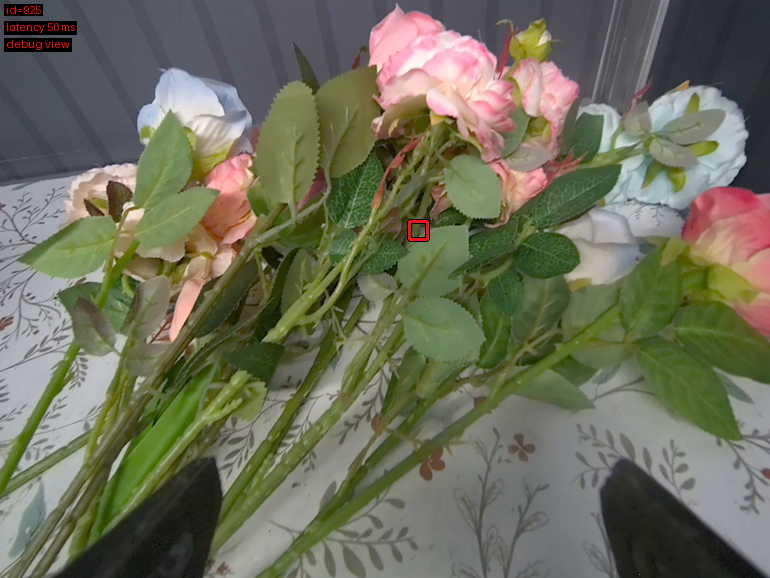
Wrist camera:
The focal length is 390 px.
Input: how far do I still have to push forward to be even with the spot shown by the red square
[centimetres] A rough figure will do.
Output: 15
